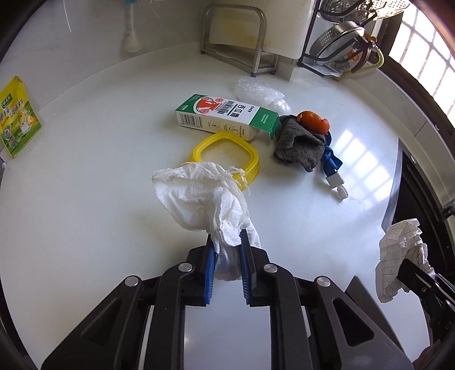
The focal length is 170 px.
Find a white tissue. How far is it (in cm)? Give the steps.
Position in the image: (201, 194)
Opposite edges: (190, 230), (241, 192)
Apparent size = √((241 - 190)² + (230 - 192)²) = 64 px
Actual size ≈ 4.6 cm
Depth = focal length · actual size / apparent size = 170 · 4.6 / 64 = 12.2 cm
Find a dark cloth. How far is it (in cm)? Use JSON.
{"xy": [304, 149], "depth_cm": 18.1}
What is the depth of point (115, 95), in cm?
25.9
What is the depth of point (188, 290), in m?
0.068
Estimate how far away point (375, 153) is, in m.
0.256
